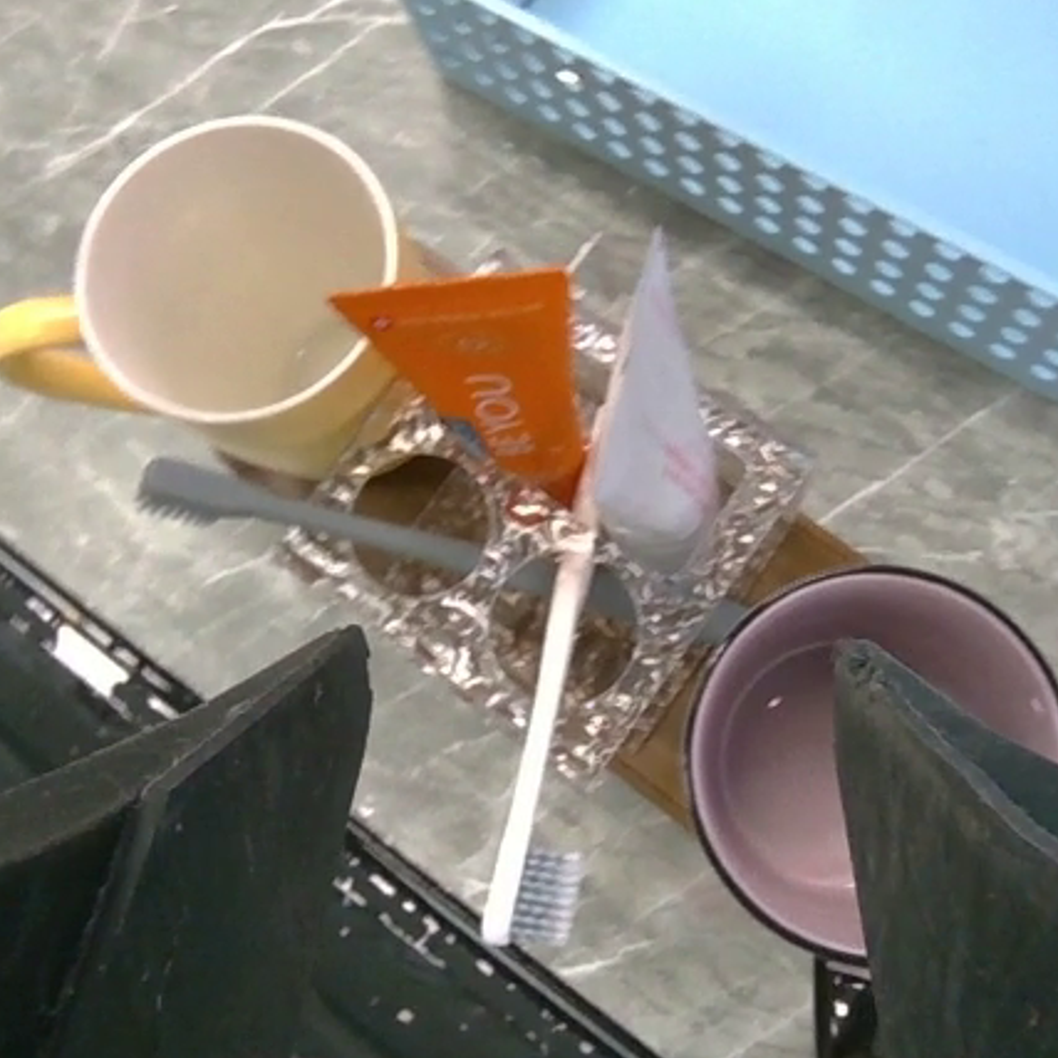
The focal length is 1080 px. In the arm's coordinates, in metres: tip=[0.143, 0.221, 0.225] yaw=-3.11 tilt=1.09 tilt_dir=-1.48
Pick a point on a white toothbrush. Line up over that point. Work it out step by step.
White toothbrush: at (531, 903)
Spot straight below the gripper: (658, 704)
Error right in the picture ≈ -0.021 m
Error up in the picture ≈ -0.040 m
Picture right, in the arm's axes = (cos(yaw), sin(yaw)) = (cos(-3.11), sin(-3.11)) = (-1.000, -0.032)
Picture up, in the arm's axes = (-sin(yaw), cos(yaw)) = (0.032, -1.000)
Move = error right · picture right + error up · picture up = -0.021 · (-1.000, -0.032) + (-0.040) · (0.032, -1.000) = (0.020, 0.041) m
Goal = tip + move = (0.143, 0.221) + (0.020, 0.041) = (0.163, 0.262) m
Distance to move = √(0.020² + 0.041²) = 0.046 m
Already lined up (within 0.02 m)? 0.046 ≥ 0.02, so no
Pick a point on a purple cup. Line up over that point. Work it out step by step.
Purple cup: at (764, 779)
Spot straight below the gripper: (658, 704)
Error right in the picture ≈ 0.026 m
Error up in the picture ≈ -0.018 m
Picture right, in the arm's axes = (cos(yaw), sin(yaw)) = (cos(-3.11), sin(-3.11)) = (-1.000, -0.032)
Picture up, in the arm's axes = (-sin(yaw), cos(yaw)) = (0.032, -1.000)
Move = error right · picture right + error up · picture up = 0.026 · (-1.000, -0.032) + (-0.018) · (0.032, -1.000) = (-0.027, 0.017) m
Goal = tip + move = (0.143, 0.221) + (-0.027, 0.017) = (0.116, 0.238) m
Distance to move = √((-0.027)² + 0.017²) = 0.032 m
Already lined up (within 0.02 m)? 0.032 ≥ 0.02, so no
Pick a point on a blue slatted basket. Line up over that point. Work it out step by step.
Blue slatted basket: at (1004, 122)
Spot straight below the gripper: (658, 704)
Error right in the picture ≈ 0.119 m
Error up in the picture ≈ 0.215 m
Picture right, in the arm's axes = (cos(yaw), sin(yaw)) = (cos(-3.11), sin(-3.11)) = (-1.000, -0.032)
Picture up, in the arm's axes = (-sin(yaw), cos(yaw)) = (0.032, -1.000)
Move = error right · picture right + error up · picture up = 0.119 · (-1.000, -0.032) + 0.215 · (0.032, -1.000) = (-0.112, -0.219) m
Goal = tip + move = (0.143, 0.221) + (-0.112, -0.219) = (0.031, 0.002) m
Distance to move = √((-0.112)² + (-0.219)²) = 0.246 m
Already lined up (within 0.02 m)? 0.246 ≥ 0.02, so no
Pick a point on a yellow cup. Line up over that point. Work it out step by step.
Yellow cup: at (239, 226)
Spot straight below the gripper: (658, 704)
Error right in the picture ≈ -0.117 m
Error up in the picture ≈ 0.132 m
Picture right, in the arm's axes = (cos(yaw), sin(yaw)) = (cos(-3.11), sin(-3.11)) = (-1.000, -0.032)
Picture up, in the arm's axes = (-sin(yaw), cos(yaw)) = (0.032, -1.000)
Move = error right · picture right + error up · picture up = -0.117 · (-1.000, -0.032) + 0.132 · (0.032, -1.000) = (0.121, -0.128) m
Goal = tip + move = (0.143, 0.221) + (0.121, -0.128) = (0.264, 0.093) m
Distance to move = √(0.121² + (-0.128)²) = 0.176 m
Already lined up (within 0.02 m)? 0.176 ≥ 0.02, so no
